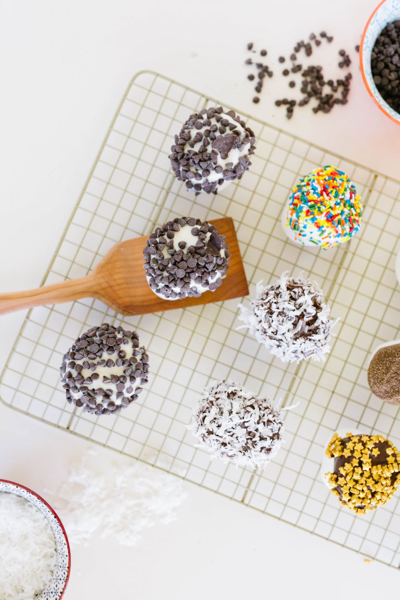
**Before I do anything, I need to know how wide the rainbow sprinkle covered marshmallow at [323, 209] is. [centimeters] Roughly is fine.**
My estimate is 5 centimeters.

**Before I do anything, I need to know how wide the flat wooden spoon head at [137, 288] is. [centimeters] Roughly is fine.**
My estimate is 5 centimeters.

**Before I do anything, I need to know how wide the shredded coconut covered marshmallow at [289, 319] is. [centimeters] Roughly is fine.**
My estimate is 6 centimeters.

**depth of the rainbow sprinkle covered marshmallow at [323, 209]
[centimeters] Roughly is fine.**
Roughly 44 centimeters.

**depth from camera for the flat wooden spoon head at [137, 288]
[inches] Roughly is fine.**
19 inches.

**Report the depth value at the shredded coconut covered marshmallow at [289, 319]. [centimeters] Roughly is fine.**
It's about 44 centimeters away.

